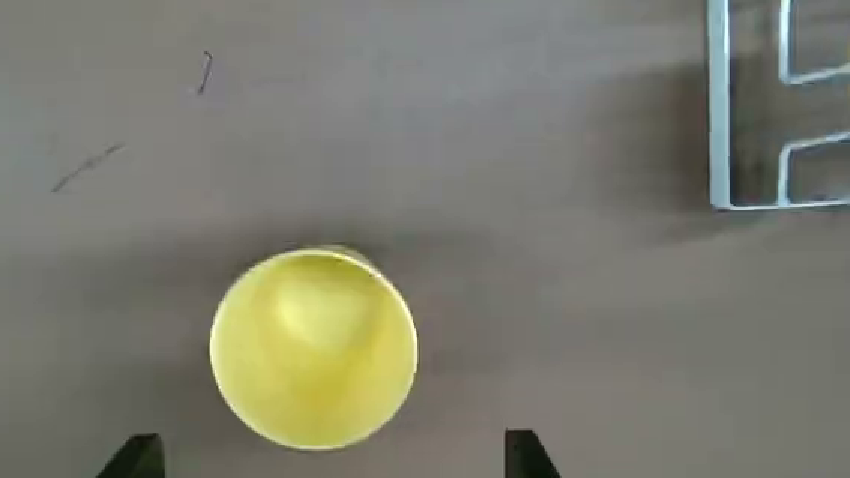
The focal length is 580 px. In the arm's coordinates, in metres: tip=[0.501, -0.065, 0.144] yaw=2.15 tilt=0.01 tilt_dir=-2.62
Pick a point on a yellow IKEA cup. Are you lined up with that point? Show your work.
Yellow IKEA cup: at (313, 346)
Going straight down, the gripper lands at: (355, 313)
Offset right in the picture ≈ -0.021 m
Offset up in the picture ≈ -0.017 m
Picture right, in the arm's axes = (cos(yaw), sin(yaw)) = (cos(2.15), sin(2.15)) = (-0.547, 0.837)
Picture up, in the arm's axes = (-sin(yaw), cos(yaw)) = (-0.837, -0.547)
Move = offset right · picture right + offset up · picture up = -0.021 · (-0.547, 0.837) + (-0.017) · (-0.837, -0.547) = (0.026, -0.008) m
Goal = tip + move = (0.501, -0.065) + (0.026, -0.008) = (0.527, -0.073) m
Length of the move = √(0.026² + (-0.008)²) = 0.027 m
Lined up (within 0.02 m)? 0.027 ≥ 0.02, so no
